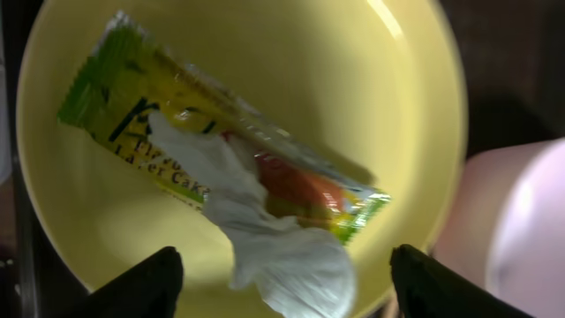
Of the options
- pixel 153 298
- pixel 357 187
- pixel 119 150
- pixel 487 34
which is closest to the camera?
pixel 153 298

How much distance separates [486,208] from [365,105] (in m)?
0.08

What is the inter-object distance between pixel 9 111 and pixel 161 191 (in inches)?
2.14

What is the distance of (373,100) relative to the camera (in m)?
0.15

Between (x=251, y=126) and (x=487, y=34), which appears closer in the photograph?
(x=251, y=126)

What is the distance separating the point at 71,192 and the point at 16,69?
0.04m

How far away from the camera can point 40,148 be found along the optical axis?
0.09 metres

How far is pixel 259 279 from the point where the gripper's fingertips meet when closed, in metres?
0.01

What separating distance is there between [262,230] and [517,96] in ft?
0.67

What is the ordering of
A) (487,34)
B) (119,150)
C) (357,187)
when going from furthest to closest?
(487,34) > (357,187) > (119,150)

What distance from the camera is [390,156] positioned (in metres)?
0.16

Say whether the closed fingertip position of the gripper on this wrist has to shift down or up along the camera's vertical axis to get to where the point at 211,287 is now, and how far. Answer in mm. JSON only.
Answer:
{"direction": "down", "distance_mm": 25}

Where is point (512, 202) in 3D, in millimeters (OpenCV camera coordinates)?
(104, 20, 129)

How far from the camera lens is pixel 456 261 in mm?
151

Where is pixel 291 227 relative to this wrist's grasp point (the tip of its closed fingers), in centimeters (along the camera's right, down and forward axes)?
(0.3, -0.9, 0.8)

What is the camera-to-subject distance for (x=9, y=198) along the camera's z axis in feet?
0.34

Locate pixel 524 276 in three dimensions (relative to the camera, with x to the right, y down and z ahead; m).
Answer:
(0.161, 0.078, 0.191)

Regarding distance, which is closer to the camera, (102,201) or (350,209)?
(102,201)

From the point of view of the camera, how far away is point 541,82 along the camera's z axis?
20.2cm

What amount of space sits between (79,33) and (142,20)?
0.02 meters

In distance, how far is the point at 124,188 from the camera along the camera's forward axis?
0.11m

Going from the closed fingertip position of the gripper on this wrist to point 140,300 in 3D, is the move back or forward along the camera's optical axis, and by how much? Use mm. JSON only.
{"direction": "back", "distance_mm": 20}

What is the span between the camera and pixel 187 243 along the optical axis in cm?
12.4

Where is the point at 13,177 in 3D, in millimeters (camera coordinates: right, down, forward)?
(-96, 6, 101)

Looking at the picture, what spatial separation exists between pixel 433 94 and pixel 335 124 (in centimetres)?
5.3

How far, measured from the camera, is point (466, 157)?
0.601 ft

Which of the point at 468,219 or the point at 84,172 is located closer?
the point at 84,172
